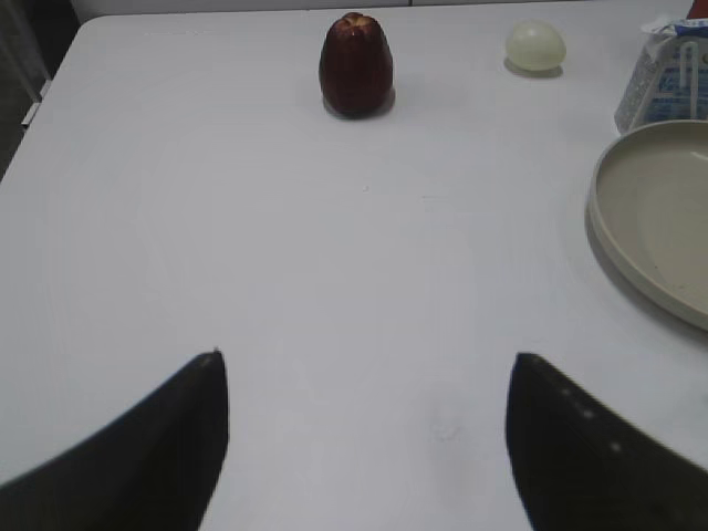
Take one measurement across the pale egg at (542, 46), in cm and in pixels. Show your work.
True size: about 5.7 cm
Edge pixels: (506, 46), (565, 46)
Size in the image = 565 - 506 = 59 px
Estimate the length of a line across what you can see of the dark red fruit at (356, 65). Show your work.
True size: about 6.7 cm
Edge pixels: (319, 65), (393, 65)
Size in the image = 393 - 319 = 74 px
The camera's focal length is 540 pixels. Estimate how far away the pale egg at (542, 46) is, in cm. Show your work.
Depth = focal length * true size / size in the image = 540 * 5.7 / 59 = 52.2 cm
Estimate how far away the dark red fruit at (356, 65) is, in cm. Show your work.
Depth = focal length * true size / size in the image = 540 * 6.7 / 74 = 48.9 cm
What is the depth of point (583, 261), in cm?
40.5
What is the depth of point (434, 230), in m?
0.423
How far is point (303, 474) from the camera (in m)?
0.310
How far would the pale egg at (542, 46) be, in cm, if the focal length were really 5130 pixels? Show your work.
Depth = focal length * true size / size in the image = 5130 * 5.7 / 59 = 495.6 cm
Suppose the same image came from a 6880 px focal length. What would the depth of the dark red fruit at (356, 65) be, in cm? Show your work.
Depth = focal length * true size / size in the image = 6880 * 6.7 / 74 = 622.9 cm
